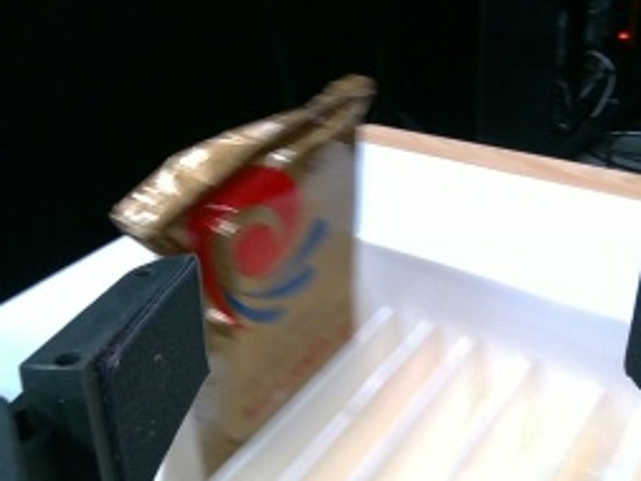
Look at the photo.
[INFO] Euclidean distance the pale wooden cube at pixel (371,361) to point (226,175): Not found
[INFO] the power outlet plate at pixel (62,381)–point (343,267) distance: No power outlet plate visible
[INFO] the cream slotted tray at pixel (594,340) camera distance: 20.0cm
